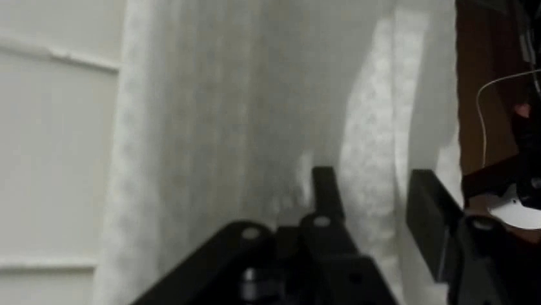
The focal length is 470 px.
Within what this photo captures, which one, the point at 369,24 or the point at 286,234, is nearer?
the point at 286,234

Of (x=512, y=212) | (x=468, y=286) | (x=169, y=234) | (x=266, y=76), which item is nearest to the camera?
(x=468, y=286)

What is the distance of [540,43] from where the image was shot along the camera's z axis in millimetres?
992

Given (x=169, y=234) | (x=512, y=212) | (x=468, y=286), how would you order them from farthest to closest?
(x=512, y=212), (x=169, y=234), (x=468, y=286)

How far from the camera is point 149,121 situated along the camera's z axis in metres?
0.15

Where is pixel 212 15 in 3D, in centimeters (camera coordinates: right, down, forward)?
(-2.0, -4.7, 16.2)

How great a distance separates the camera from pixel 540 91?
1.06 meters

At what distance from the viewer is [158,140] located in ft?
0.48

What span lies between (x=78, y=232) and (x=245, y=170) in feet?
0.19

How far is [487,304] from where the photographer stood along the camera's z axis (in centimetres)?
9.9

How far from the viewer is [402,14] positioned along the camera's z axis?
0.19 m

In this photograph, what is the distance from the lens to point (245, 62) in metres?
0.17

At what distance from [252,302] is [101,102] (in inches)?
3.66

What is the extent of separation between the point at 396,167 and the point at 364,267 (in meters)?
0.09

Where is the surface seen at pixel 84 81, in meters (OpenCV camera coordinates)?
(-0.064, -0.025, 0.167)

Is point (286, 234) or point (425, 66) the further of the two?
point (425, 66)

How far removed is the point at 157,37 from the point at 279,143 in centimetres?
5.5

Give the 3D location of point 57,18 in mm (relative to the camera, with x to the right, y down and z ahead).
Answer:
(-72, -46, 165)

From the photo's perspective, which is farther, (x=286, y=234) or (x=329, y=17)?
(x=329, y=17)

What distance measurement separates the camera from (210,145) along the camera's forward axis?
156 millimetres

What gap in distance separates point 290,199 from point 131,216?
5.7cm

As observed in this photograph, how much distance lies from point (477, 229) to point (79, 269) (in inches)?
4.89

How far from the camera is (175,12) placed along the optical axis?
155 mm
